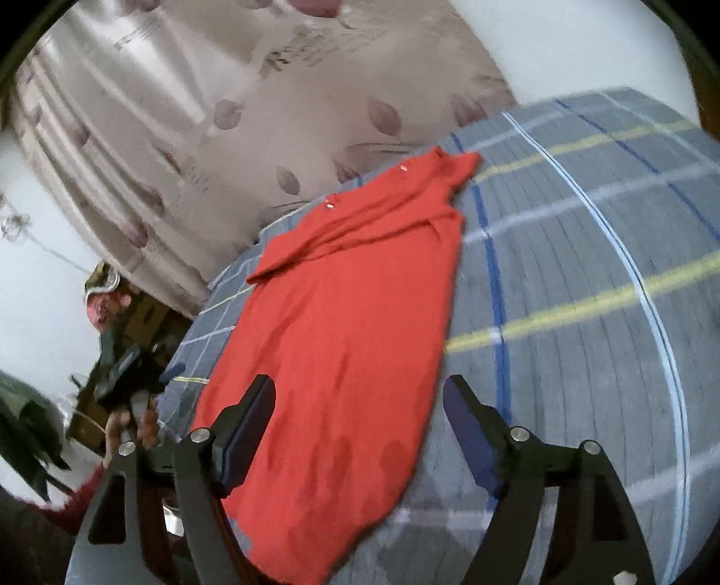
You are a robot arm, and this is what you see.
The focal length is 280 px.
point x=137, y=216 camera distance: 723 mm
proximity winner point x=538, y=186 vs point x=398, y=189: Point x=538, y=186
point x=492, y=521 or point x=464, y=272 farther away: Point x=464, y=272
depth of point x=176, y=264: 863 mm
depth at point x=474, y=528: 93 mm
